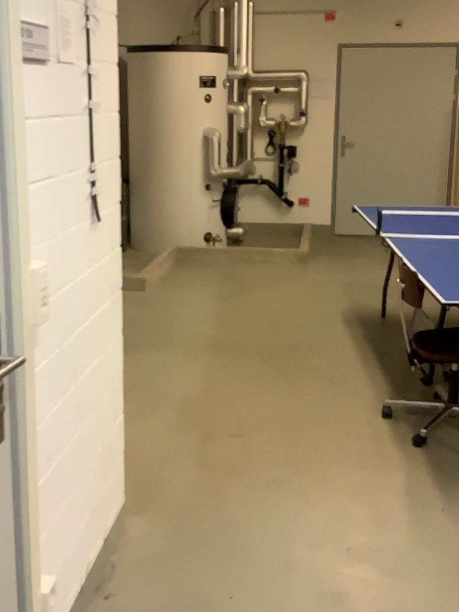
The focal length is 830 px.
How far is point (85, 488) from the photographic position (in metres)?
2.37

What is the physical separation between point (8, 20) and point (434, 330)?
8.81 feet

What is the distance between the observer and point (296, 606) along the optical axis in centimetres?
259

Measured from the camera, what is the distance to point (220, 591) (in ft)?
8.72

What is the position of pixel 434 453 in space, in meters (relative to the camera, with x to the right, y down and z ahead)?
(0.89, 0.63, 3.63)

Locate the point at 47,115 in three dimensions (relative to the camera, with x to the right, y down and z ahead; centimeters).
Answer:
(-45, -46, 199)

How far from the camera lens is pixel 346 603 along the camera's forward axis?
2616 mm

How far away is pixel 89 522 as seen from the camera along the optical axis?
2392 millimetres

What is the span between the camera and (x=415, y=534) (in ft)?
9.86

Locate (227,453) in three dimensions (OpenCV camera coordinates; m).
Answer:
(-0.01, 0.64, 3.63)

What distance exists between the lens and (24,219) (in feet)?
5.98

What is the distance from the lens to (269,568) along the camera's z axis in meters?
2.78

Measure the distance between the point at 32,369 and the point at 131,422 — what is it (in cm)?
196

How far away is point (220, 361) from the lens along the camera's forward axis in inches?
187
